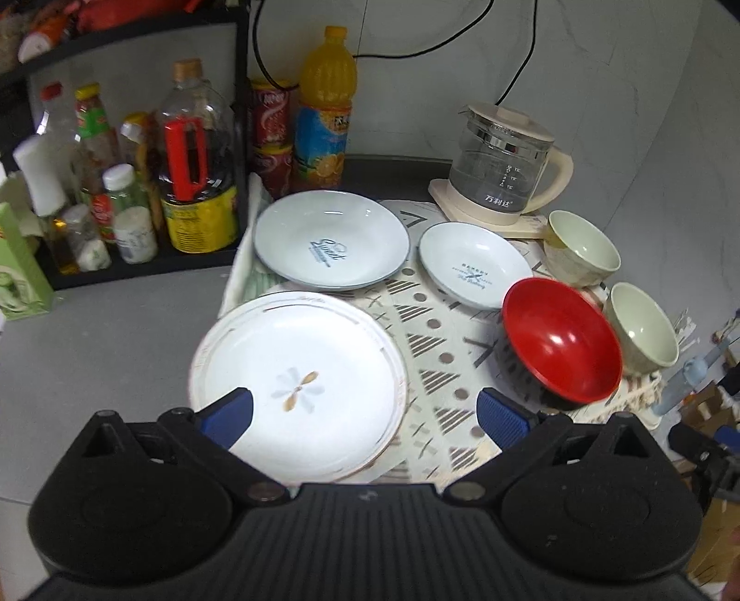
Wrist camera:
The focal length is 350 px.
Is the separation between the surface at [208, 163] and the camera under 50 centimetres?
[A] No [B] Yes
B
In the actual world, the surface at [107, 124] is how far from the surface at [532, 326]?
[A] 32.5 centimetres [B] 57.8 centimetres [C] 182.6 centimetres [D] 102.7 centimetres
B
Please compare the surface at [480, 127] and the surface at [107, 124] and say which is nearer to the camera.
[A] the surface at [107, 124] [B] the surface at [480, 127]
A
